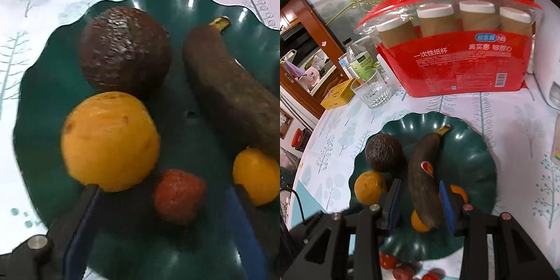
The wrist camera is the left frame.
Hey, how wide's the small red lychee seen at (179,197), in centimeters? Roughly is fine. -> Roughly 3 cm
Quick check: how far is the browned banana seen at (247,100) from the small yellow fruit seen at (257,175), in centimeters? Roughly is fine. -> Roughly 4 cm
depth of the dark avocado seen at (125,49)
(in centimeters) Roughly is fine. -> Roughly 15 cm
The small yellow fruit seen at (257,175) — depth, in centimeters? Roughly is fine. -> Roughly 15 cm
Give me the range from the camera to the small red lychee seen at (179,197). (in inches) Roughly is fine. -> Roughly 5 in
